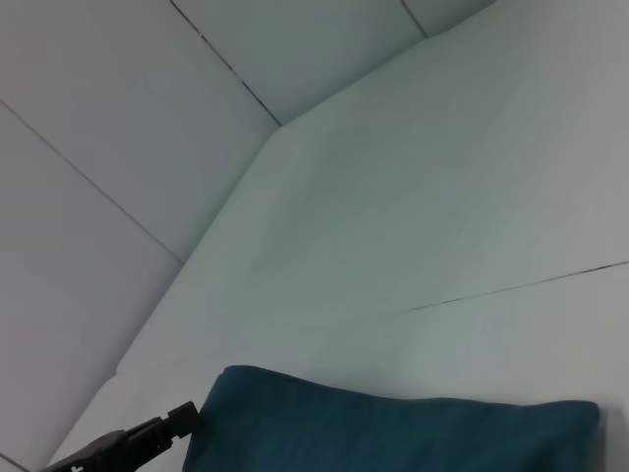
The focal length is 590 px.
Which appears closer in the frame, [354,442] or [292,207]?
[354,442]

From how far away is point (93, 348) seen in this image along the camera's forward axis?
896 millimetres

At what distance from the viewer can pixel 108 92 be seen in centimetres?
98.6

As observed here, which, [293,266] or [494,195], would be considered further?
[293,266]

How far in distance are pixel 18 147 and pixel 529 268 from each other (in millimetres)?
751

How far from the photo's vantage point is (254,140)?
46.91 inches

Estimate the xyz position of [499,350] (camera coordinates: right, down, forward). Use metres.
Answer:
(0.116, 0.072, 0.386)

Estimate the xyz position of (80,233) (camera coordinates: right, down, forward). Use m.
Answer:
(-0.365, -0.007, 0.913)

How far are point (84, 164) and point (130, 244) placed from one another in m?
0.142

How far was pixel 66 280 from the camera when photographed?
34.87 inches

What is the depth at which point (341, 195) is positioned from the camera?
74.9 centimetres

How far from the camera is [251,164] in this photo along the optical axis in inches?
46.10

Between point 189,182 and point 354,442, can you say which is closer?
point 354,442

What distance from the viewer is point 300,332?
0.578 m

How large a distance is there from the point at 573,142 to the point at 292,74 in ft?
2.357

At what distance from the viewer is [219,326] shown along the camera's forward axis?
2.388ft

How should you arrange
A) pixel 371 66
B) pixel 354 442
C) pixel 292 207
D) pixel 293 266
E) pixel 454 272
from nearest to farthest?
pixel 354 442, pixel 454 272, pixel 293 266, pixel 292 207, pixel 371 66

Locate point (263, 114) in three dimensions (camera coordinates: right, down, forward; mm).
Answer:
(-114, -253, 1218)

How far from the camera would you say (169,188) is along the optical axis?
1036 mm

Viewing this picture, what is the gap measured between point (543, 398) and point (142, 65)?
2.989 feet

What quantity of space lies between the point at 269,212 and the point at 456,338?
51.5 cm

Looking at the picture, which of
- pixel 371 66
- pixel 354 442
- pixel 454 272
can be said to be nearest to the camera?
pixel 354 442

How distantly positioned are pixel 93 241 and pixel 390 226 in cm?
53.0
